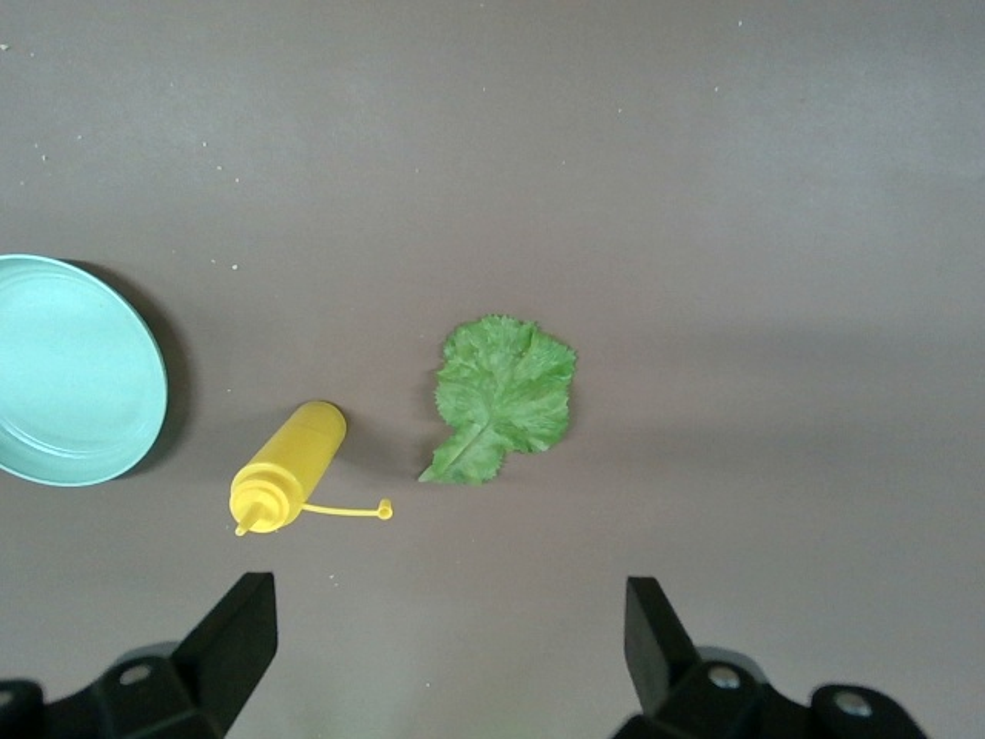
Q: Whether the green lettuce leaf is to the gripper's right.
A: Yes.
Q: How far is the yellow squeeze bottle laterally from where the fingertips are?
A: From here, 127 millimeters left.
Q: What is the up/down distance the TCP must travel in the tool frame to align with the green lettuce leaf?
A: A correction of 3 millimeters up.
